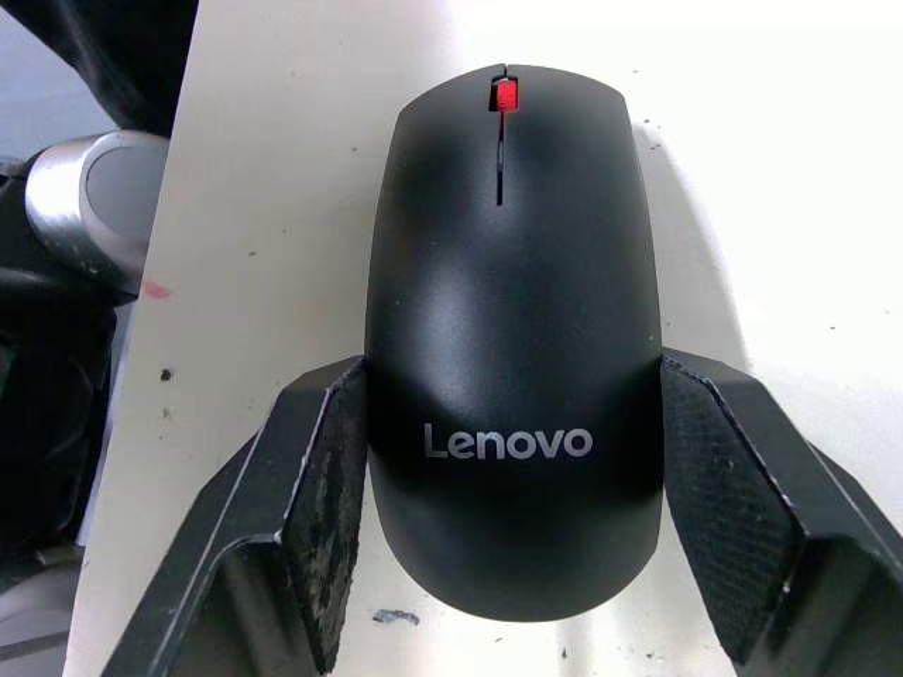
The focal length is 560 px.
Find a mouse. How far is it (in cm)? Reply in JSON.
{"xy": [512, 342], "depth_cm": 8.5}
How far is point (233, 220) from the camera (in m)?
0.14
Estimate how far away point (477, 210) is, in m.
0.10
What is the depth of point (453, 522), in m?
0.08
